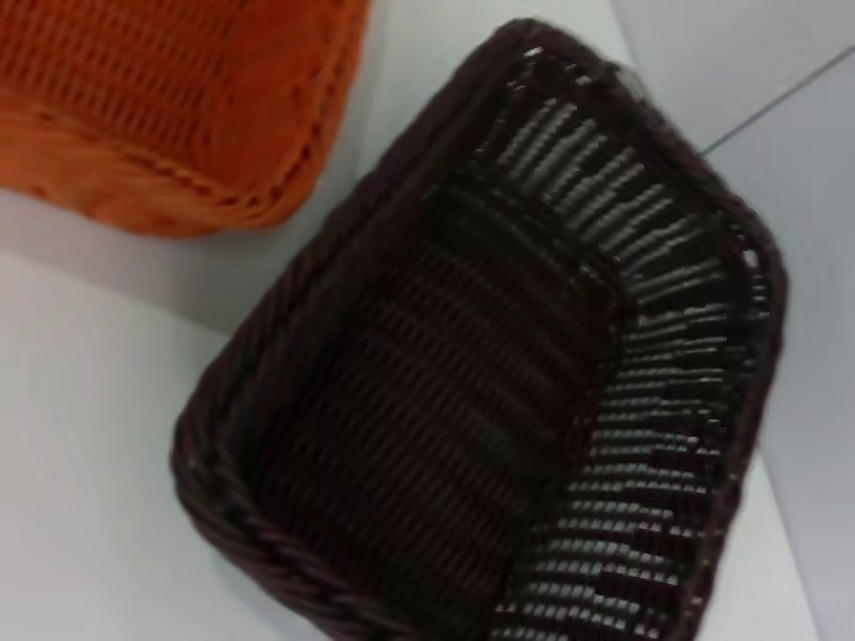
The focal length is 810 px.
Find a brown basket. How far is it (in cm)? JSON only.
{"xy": [494, 373], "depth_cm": 41.1}
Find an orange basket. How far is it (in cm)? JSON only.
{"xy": [186, 107], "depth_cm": 37.3}
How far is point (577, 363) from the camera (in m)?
0.440
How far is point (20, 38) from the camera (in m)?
0.346
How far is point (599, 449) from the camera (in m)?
0.402
